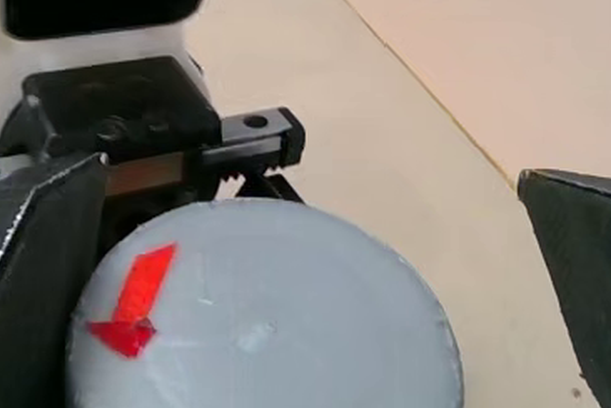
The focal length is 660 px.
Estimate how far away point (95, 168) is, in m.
0.092
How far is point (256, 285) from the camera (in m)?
0.086
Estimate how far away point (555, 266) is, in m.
0.091
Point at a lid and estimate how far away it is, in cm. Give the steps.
Position in the image: (262, 362)
Edge pixels: (75, 314), (460, 387)
Size in pixels = √((460 − 75)² + (387 − 314)²) = 392 px
True size ≈ 4.9 cm
Distance = focal length × true size / size in pixels = 660 × 4.9 / 392 = 8.3 cm
